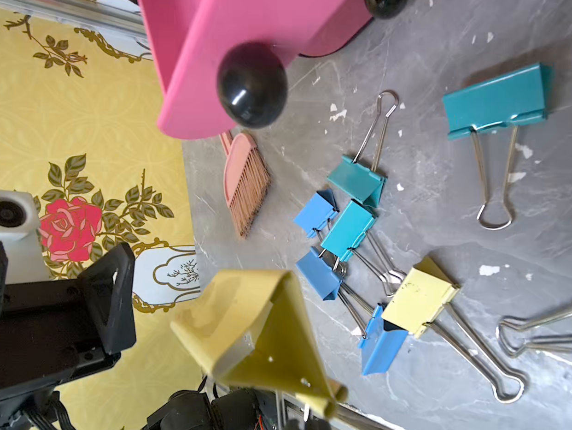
Question: Jaw opening for the black knob at (253, 85)?
A) 1.5 cm
B) 2.9 cm
Answer: B

